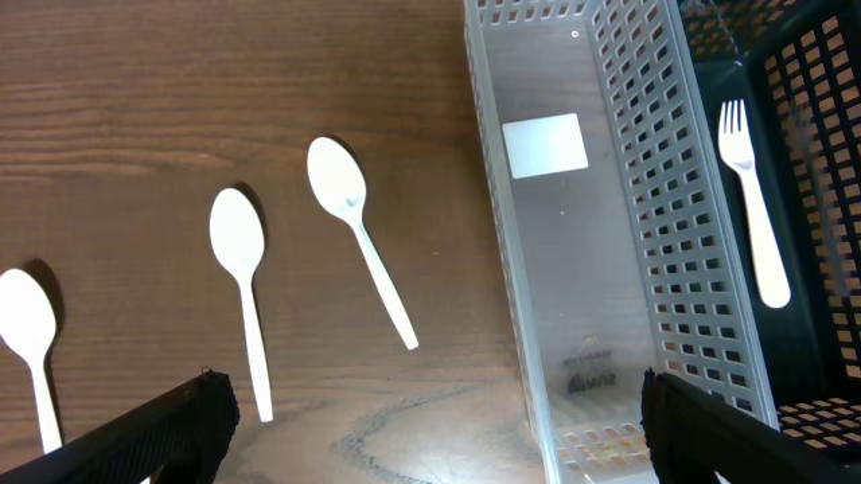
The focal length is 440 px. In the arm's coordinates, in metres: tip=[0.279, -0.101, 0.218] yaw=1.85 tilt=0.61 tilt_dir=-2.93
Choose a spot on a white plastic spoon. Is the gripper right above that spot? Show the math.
White plastic spoon: at (28, 323)
Going straight down, the gripper lands at: (417, 336)
Offset right in the picture ≈ -0.277 m
Offset up in the picture ≈ 0.008 m
Picture right, in the arm's axes = (cos(yaw), sin(yaw)) = (cos(1.85), sin(1.85)) = (-0.276, 0.961)
Picture up, in the arm's axes = (-sin(yaw), cos(yaw)) = (-0.961, -0.276)
Move = offset right * picture right + offset up * picture up = -0.277 * (-0.276, 0.961) + 0.008 * (-0.961, -0.276) = (0.069, -0.268) m
Target = tip + move = (0.279, -0.101) + (0.069, -0.268) = (0.348, -0.369) m
Length of the move = sqrt(0.069^2 + (-0.268)^2) = 0.277 m
Lined up (within 0.02 m)? 0.277 >= 0.02, so no
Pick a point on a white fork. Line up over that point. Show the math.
White fork: at (733, 136)
Going straight down, the gripper lands at: (417, 336)
Offset right in the picture ≈ 0.244 m
Offset up in the picture ≈ 0.153 m
Picture right, in the arm's axes = (cos(yaw), sin(yaw)) = (cos(1.85), sin(1.85)) = (-0.276, 0.961)
Picture up, in the arm's axes = (-sin(yaw), cos(yaw)) = (-0.961, -0.276)
Move = offset right * picture right + offset up * picture up = 0.244 * (-0.276, 0.961) + 0.153 * (-0.961, -0.276) = (-0.214, 0.192) m
Target = tip + move = (0.279, -0.101) + (-0.214, 0.192) = (0.065, 0.091) m
Length of the move = sqrt((-0.214)^2 + 0.192^2) = 0.288 m
Lined up before moving (within 0.02 m)? 0.288 >= 0.02, so no
